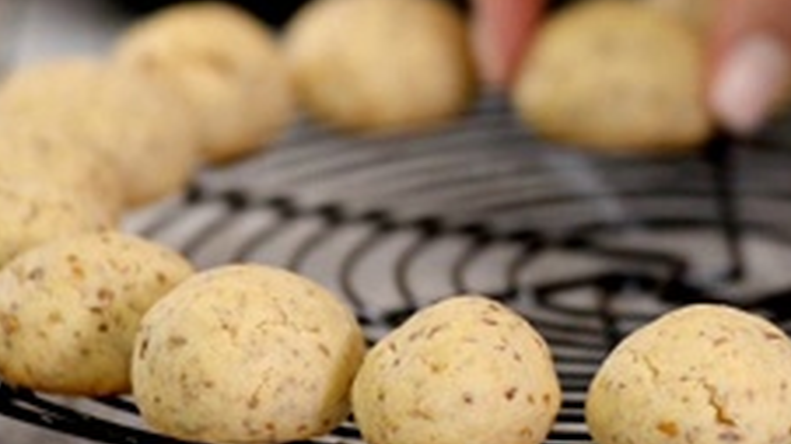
Of the black wire cooling rack located at column 663, row 256 and the circle of cookie located at column 701, row 396, the shallower in depth is the circle of cookie.
The dough ball located at column 246, row 358 and the spot at column 474, row 242 differ in depth, and the closer of them is the dough ball located at column 246, row 358.
The range from the camera to the spot at column 624, row 127 is 892 mm.
The spot at column 782, row 1 lies at roughly 880 mm from the camera.
The Euclidean distance from the circle of cookie located at column 701, row 396 to the black wire cooling rack located at column 663, row 256 measures 155 mm.
The Euclidean distance from the spot at column 624, row 127 to the dough ball located at column 246, row 358 measures 182 mm.
The direct distance between the spot at column 120, row 260 and the spot at column 474, row 242 works out to 128 mm.
The camera's distance to the spot at column 120, row 260 comes out to 760 mm.
